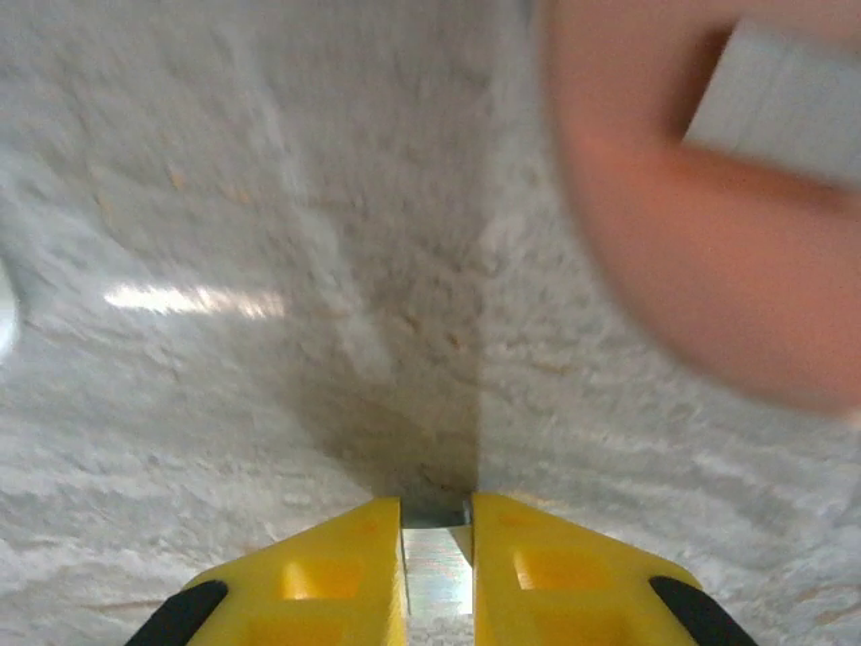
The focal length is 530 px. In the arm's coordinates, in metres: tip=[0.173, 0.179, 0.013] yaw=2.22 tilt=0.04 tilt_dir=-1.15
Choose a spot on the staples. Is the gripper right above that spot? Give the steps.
Staples: at (437, 568)
Where the gripper would land: (438, 511)
Gap right in the image ~ 0.000 m
Gap up in the image ~ -0.012 m
Image right, in the arm's axes = (cos(yaw), sin(yaw)) = (cos(2.22), sin(2.22)) = (-0.605, 0.797)
Image up, in the arm's axes = (-sin(yaw), cos(yaw)) = (-0.797, -0.605)
Move = gap right * image right + gap up * image up = 0.000 * (-0.605, 0.797) + (-0.012) * (-0.797, -0.605) = (0.010, 0.007) m
Goal = tip + move = (0.173, 0.179) + (0.010, 0.007) = (0.183, 0.186) m
Length of the move = sqrt(0.010**2 + 0.007**2) = 0.012 m
Lined up (within 0.02 m)? 0.012 < 0.02, so yes
